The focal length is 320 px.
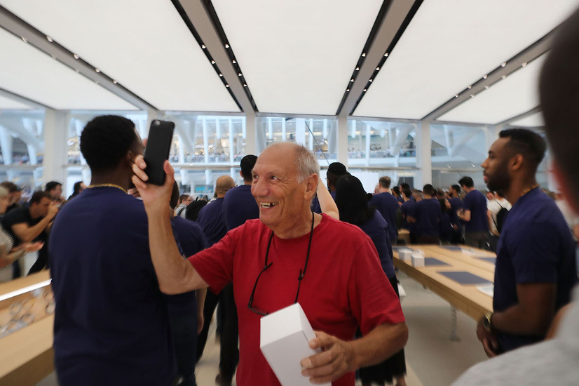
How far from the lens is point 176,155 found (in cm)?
1114

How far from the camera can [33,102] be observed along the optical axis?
31.5ft

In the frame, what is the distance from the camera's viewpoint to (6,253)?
9.03ft

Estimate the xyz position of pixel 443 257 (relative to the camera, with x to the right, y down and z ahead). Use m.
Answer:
(1.82, 0.76, 3.77)

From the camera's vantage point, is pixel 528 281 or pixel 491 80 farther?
pixel 491 80

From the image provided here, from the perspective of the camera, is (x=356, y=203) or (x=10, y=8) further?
(x=10, y=8)

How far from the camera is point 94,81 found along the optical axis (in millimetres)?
7836

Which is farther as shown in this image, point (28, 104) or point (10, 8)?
point (28, 104)

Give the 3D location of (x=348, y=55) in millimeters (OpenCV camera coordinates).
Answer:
(1169, -2738, 6359)

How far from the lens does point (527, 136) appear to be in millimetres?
1506

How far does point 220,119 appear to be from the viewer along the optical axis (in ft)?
36.8

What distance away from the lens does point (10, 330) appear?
72.9 inches

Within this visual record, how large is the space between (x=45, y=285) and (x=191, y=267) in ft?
6.74

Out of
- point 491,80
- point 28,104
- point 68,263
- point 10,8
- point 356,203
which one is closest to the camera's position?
point 68,263

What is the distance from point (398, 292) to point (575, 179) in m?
2.65

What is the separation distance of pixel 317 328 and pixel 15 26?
23.0 feet

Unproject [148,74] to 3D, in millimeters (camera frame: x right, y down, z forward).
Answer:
(-3208, -2712, 7266)

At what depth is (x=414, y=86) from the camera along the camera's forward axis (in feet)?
26.5

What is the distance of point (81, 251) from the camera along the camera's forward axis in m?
1.06

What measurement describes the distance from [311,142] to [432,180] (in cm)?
488

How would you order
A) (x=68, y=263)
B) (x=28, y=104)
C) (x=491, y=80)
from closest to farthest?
(x=68, y=263)
(x=491, y=80)
(x=28, y=104)

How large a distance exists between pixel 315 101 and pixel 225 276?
8.66m

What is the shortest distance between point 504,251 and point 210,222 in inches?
98.2
